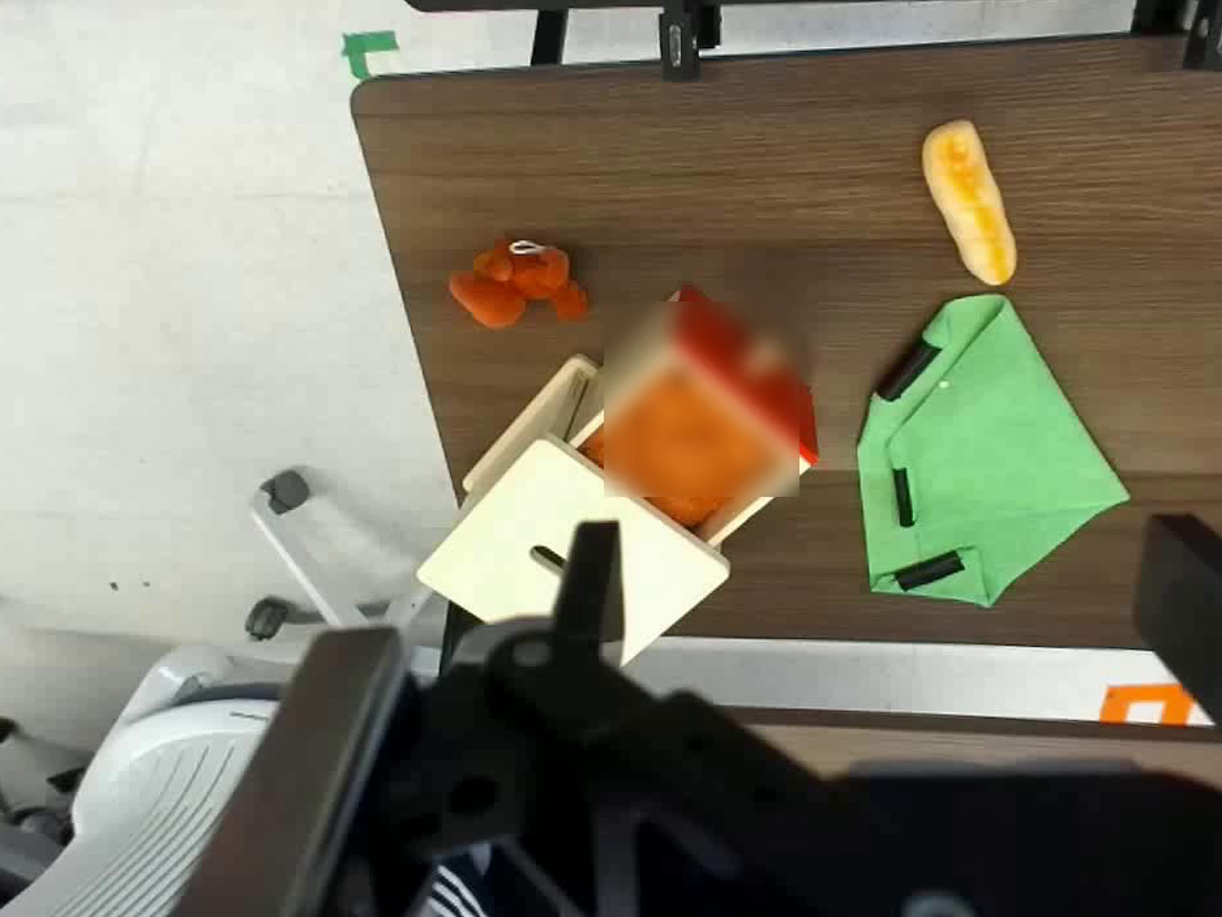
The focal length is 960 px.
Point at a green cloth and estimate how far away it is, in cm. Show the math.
Pixel: (981, 436)
Endpoints: (865, 519), (1063, 396)
Apparent size = √((1063 − 865)² + (519 − 396)²) = 233 px
Real size ≈ 16.5 cm
Distance from the camera = focal length × real size / apparent size = 960 × 16.5 / 233 = 68.0 cm
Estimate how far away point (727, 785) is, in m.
0.086
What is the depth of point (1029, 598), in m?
0.734
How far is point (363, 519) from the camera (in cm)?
168.2
